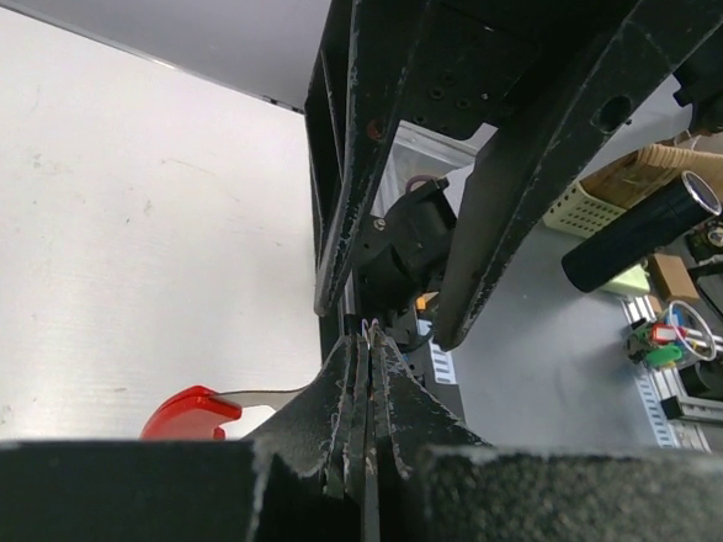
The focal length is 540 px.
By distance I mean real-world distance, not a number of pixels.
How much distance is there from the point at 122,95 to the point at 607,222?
27.19 inches

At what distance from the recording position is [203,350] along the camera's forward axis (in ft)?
1.469

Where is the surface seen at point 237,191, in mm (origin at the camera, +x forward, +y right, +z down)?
(559, -128, -82)

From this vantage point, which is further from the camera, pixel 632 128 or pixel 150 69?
pixel 150 69

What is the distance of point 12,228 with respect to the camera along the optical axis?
0.423 meters

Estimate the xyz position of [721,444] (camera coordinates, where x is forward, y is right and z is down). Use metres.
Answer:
(0.780, 0.544, 0.262)

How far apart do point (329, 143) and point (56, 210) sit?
0.366 metres

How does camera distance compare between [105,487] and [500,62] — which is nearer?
[105,487]

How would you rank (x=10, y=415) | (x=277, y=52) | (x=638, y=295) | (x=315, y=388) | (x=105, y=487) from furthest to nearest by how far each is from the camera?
1. (x=638, y=295)
2. (x=277, y=52)
3. (x=10, y=415)
4. (x=315, y=388)
5. (x=105, y=487)

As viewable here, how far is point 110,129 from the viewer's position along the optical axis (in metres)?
0.518

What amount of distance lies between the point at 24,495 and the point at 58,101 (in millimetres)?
569

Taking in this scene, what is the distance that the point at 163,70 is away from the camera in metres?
0.598

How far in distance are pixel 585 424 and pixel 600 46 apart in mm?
611

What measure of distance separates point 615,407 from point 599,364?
61mm

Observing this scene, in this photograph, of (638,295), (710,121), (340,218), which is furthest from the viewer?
(638,295)

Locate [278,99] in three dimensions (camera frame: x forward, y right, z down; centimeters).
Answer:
(69.2, -10.6, -22.0)

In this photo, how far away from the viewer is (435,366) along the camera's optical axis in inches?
22.30

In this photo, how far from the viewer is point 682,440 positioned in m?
0.729

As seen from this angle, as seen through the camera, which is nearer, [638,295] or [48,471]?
[48,471]

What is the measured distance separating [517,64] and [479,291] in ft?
0.220

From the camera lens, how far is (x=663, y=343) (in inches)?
28.20

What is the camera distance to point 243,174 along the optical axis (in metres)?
0.576

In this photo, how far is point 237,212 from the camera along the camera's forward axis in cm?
54.4
